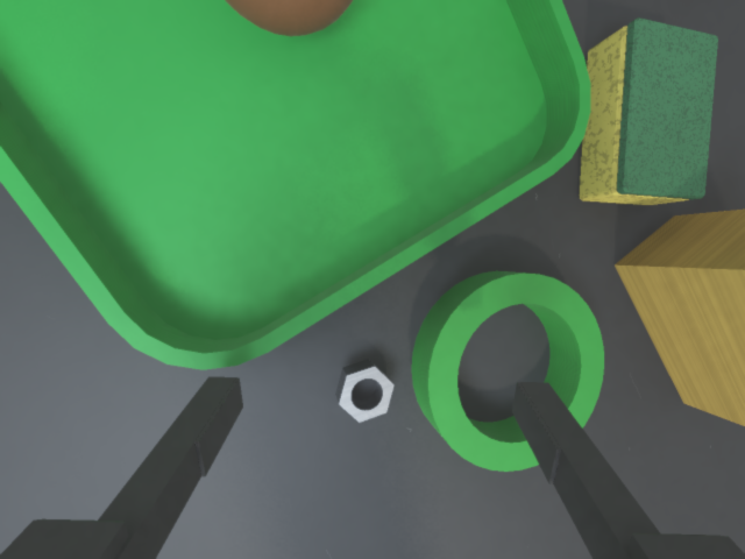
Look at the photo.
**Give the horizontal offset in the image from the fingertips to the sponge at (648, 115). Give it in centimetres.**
Right 14.3 centimetres.

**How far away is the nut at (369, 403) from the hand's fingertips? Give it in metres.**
0.051 metres.

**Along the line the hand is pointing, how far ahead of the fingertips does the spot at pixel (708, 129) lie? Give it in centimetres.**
10.0 centimetres.

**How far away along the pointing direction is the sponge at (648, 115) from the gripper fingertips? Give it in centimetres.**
9.0 centimetres.

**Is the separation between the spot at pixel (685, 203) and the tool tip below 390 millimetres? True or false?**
True.

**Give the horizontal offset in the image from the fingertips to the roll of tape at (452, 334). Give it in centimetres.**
Right 3.7 centimetres.

